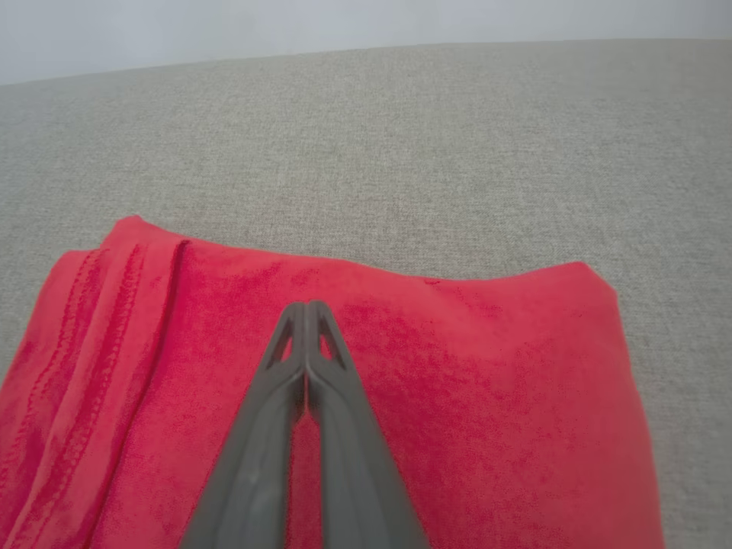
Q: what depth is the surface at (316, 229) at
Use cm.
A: 18.5 cm
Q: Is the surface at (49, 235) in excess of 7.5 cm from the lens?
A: yep
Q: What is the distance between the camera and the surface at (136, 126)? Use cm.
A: 24.4 cm
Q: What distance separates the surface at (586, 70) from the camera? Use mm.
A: 277 mm
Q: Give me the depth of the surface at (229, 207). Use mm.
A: 194 mm
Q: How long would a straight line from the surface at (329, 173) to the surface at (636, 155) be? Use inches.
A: 6.4 in
